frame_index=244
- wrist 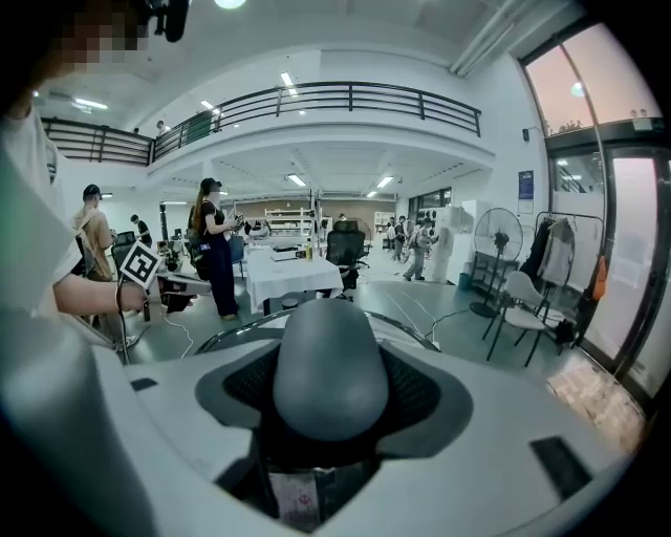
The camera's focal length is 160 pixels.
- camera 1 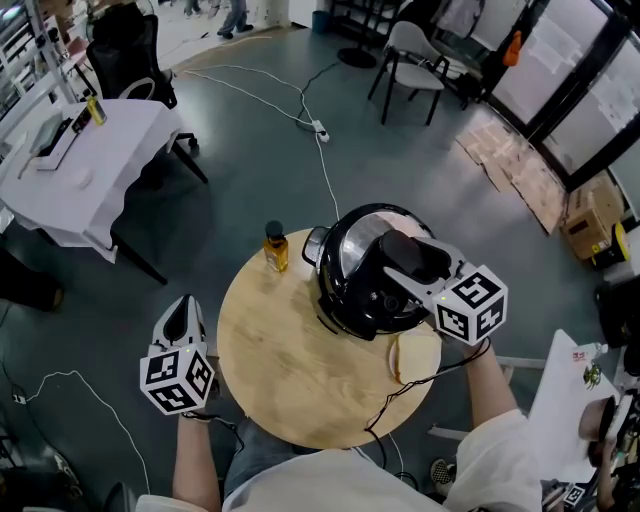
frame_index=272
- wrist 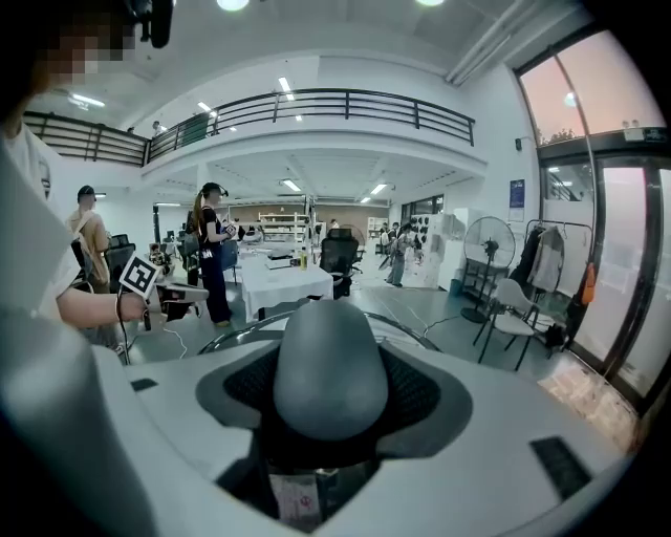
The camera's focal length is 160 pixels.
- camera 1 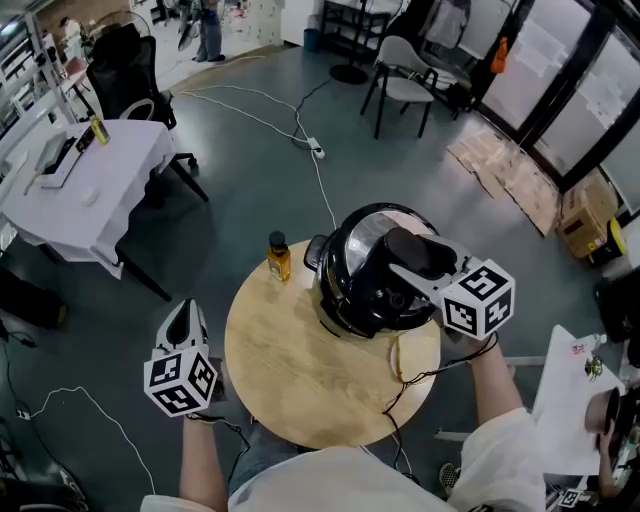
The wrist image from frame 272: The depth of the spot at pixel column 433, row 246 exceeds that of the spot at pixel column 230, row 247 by 2.5 feet.
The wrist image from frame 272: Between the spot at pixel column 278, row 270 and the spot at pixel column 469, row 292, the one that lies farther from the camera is the spot at pixel column 469, row 292.
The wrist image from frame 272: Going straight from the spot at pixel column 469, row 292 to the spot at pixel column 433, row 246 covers 4.3 feet.
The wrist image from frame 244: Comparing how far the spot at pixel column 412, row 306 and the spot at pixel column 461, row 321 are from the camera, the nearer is the spot at pixel column 461, row 321.
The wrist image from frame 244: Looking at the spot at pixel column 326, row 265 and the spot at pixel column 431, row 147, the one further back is the spot at pixel column 431, row 147.
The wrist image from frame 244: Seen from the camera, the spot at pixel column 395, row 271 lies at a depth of 12.6 feet.
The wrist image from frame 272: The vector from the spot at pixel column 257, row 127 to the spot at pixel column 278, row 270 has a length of 8.4 feet.
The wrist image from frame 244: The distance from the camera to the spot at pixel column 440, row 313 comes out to 6.0 feet.
